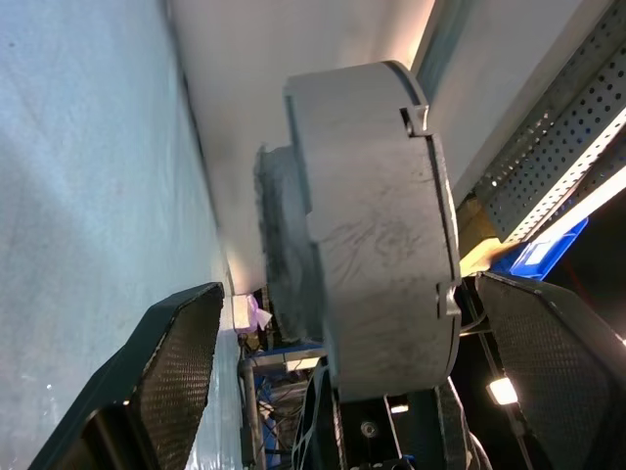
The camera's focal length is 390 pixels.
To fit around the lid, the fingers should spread 3.2 cm.
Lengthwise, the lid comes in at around 8.8 cm.
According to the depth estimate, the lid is 8.5 cm from the camera.
